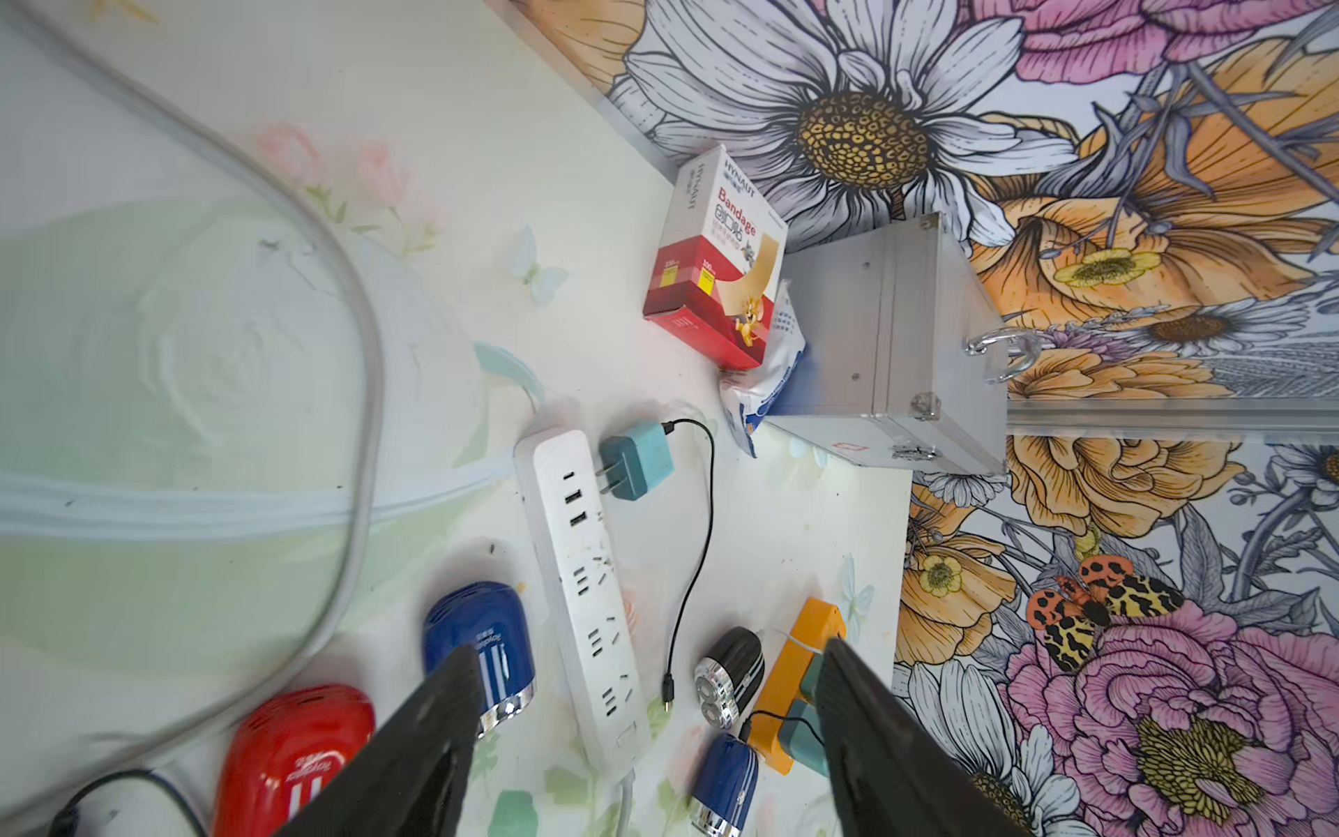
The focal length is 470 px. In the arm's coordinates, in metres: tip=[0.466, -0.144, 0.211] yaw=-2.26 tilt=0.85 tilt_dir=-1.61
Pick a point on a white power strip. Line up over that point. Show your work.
White power strip: at (555, 472)
Going straight down, the gripper lands at: (393, 510)
Gap right in the picture ≈ 0.082 m
Gap up in the picture ≈ 0.013 m
Picture right, in the arm's axes = (cos(yaw), sin(yaw)) = (cos(-2.26), sin(-2.26)) = (-0.636, -0.772)
Picture up, in the arm's axes = (-sin(yaw), cos(yaw)) = (0.772, -0.636)
Move = gap right × picture right + gap up × picture up = 0.082 × (-0.636, -0.772) + 0.013 × (0.772, -0.636) = (-0.042, -0.072) m
New position = tip + move = (0.466, -0.144) + (-0.042, -0.072) = (0.424, -0.216) m
Distance to move = √((-0.042)² + (-0.072)²) = 0.083 m
Already lined up (within 0.02 m)? 0.083 ≥ 0.02, so no
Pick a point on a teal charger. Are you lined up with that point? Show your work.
Teal charger: at (634, 451)
Going straight down, the gripper lands at: (393, 510)
Gap right in the picture ≈ 0.143 m
Gap up in the picture ≈ 0.021 m
Picture right, in the arm's axes = (cos(yaw), sin(yaw)) = (cos(-2.26), sin(-2.26)) = (-0.636, -0.772)
Picture up, in the arm's axes = (-sin(yaw), cos(yaw)) = (0.772, -0.636)
Move = gap right × picture right + gap up × picture up = 0.143 × (-0.636, -0.772) + 0.021 × (0.772, -0.636) = (-0.075, -0.124) m
New position = tip + move = (0.466, -0.144) + (-0.075, -0.124) = (0.391, -0.268) m
Distance to move = √((-0.075)² + (-0.124)²) = 0.145 m
Lined up (within 0.02 m)? 0.145 ≥ 0.02, so no
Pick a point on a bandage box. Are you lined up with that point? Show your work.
Bandage box: at (722, 242)
Going straight down, the gripper lands at: (393, 510)
Gap right in the picture ≈ 0.217 m
Gap up in the picture ≈ 0.169 m
Picture right, in the arm's axes = (cos(yaw), sin(yaw)) = (cos(-2.26), sin(-2.26)) = (-0.636, -0.772)
Picture up, in the arm's axes = (-sin(yaw), cos(yaw)) = (0.772, -0.636)
Move = gap right × picture right + gap up × picture up = 0.217 × (-0.636, -0.772) + 0.169 × (0.772, -0.636) = (-0.008, -0.275) m
New position = tip + move = (0.466, -0.144) + (-0.008, -0.275) = (0.458, -0.419) m
Distance to move = √((-0.008)² + (-0.275)²) = 0.275 m
Lined up (within 0.02 m)? 0.275 ≥ 0.02, so no
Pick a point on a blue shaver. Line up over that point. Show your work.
Blue shaver: at (476, 617)
Going straight down, the gripper lands at: (393, 510)
Gap right in the picture ≈ 0.032 m
Gap up in the picture ≈ -0.053 m
Picture right, in the arm's axes = (cos(yaw), sin(yaw)) = (cos(-2.26), sin(-2.26)) = (-0.636, -0.772)
Picture up, in the arm's axes = (-sin(yaw), cos(yaw)) = (0.772, -0.636)
Move = gap right × picture right + gap up × picture up = 0.032 × (-0.636, -0.772) + (-0.053) × (0.772, -0.636) = (-0.061, 0.009) m
New position = tip + move = (0.466, -0.144) + (-0.061, 0.009) = (0.405, -0.135) m
Distance to move = √((-0.061)² + 0.009²) = 0.062 m
Already lined up (within 0.02 m)? 0.062 ≥ 0.02, so no
